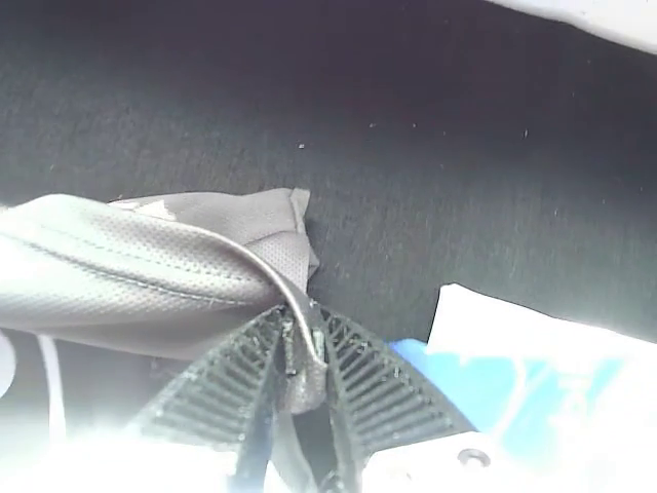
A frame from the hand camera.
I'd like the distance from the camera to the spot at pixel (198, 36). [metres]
0.253 metres

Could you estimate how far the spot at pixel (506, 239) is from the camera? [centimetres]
24.6 centimetres

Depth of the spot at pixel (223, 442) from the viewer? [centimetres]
8.3 centimetres

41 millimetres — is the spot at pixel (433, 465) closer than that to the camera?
no

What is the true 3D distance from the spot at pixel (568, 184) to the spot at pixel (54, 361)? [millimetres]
268 millimetres

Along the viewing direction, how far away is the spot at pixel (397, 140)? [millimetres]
252 millimetres

